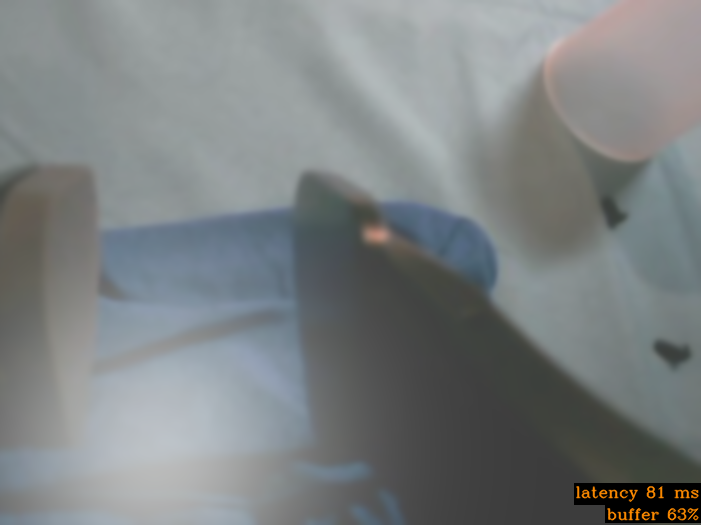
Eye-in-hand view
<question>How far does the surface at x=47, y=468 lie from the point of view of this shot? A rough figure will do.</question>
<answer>19 cm</answer>
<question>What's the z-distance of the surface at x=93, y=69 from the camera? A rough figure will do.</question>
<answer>26 cm</answer>
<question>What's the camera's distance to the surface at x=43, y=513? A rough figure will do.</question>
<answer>19 cm</answer>
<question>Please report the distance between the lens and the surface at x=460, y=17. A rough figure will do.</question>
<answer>38 cm</answer>
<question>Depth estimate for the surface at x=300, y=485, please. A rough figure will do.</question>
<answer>23 cm</answer>
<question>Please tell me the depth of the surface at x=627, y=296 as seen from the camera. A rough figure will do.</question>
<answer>36 cm</answer>
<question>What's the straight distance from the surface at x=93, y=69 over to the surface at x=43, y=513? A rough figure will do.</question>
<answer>18 cm</answer>
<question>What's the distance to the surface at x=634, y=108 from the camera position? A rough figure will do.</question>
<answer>37 cm</answer>
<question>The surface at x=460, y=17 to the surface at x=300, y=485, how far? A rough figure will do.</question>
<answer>27 cm</answer>
